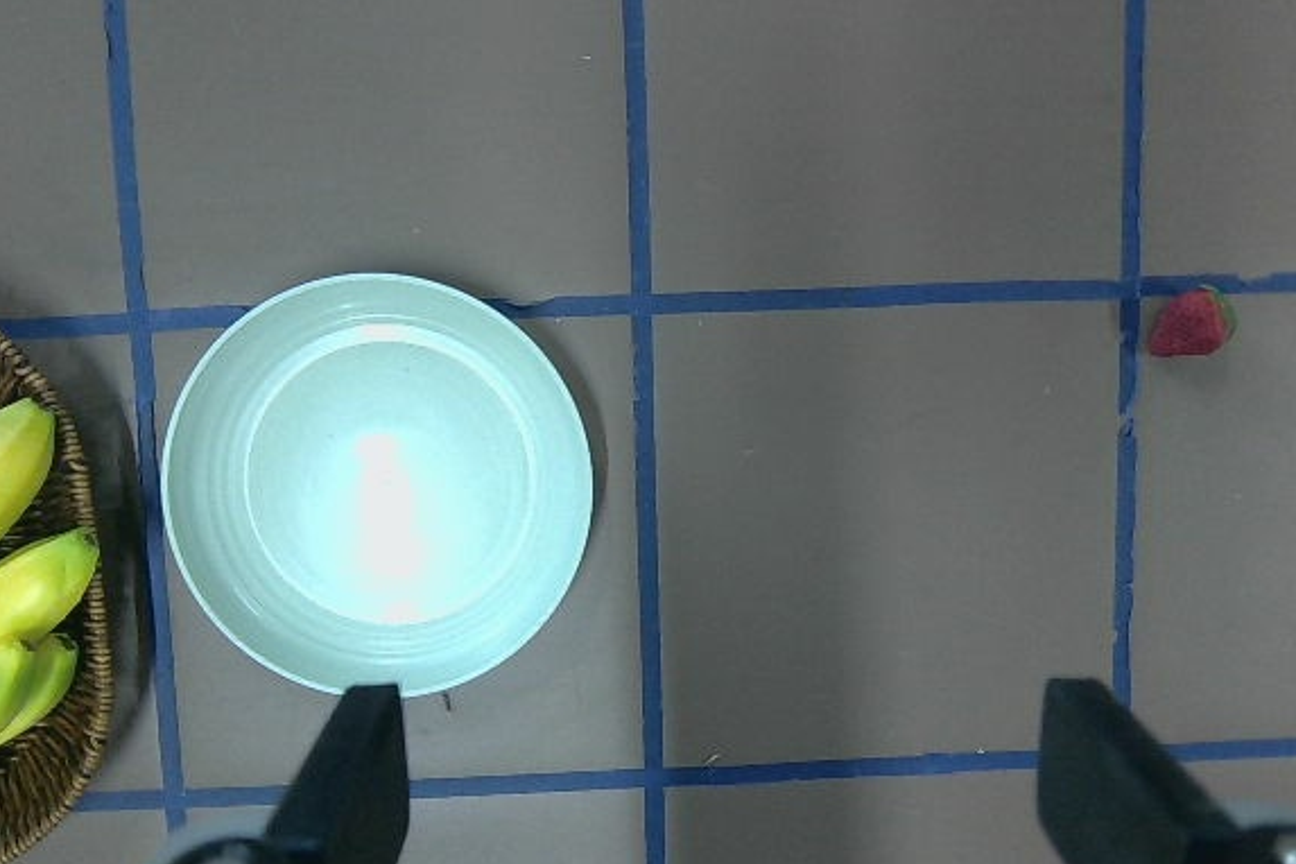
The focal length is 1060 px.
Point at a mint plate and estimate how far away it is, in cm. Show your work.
Position in the image: (374, 485)
Endpoints: (163, 485), (591, 485)
Apparent size = 591 - 163 = 428 px
Real size ≈ 19.6 cm
Depth = focal length * real size / apparent size = 1060 * 19.6 / 428 = 48.5 cm
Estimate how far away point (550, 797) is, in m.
0.53
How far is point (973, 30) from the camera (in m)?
0.50
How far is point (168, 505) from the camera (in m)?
0.48
